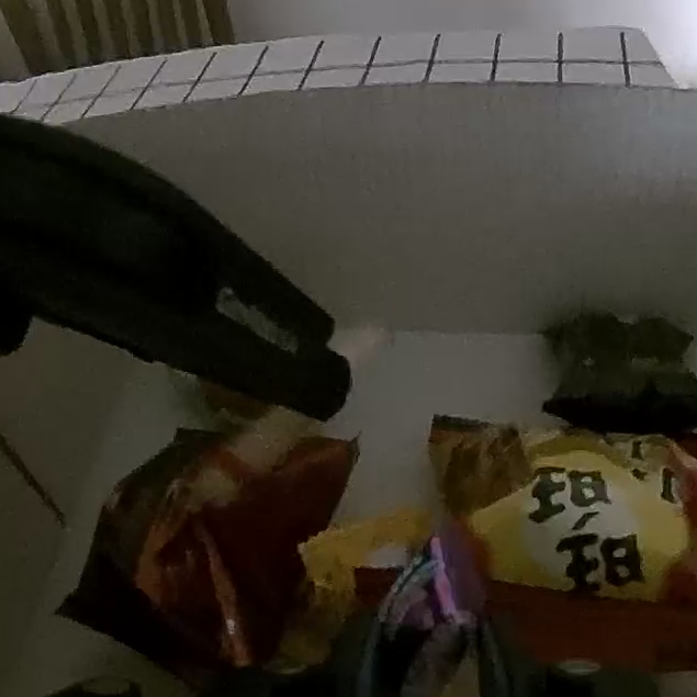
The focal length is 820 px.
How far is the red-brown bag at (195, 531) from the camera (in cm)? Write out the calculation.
Real size ≈ 6.2 cm
Edges: (108, 498), (305, 573)
Size in pixels = √((305 - 108)² + (573 - 498)²) = 211 px
Depth = focal length · real size / size in pixels = 820 · 6.2 / 211 = 24.1 cm
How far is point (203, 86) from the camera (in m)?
0.49
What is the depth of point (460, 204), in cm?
27.5
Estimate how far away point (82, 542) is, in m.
0.28
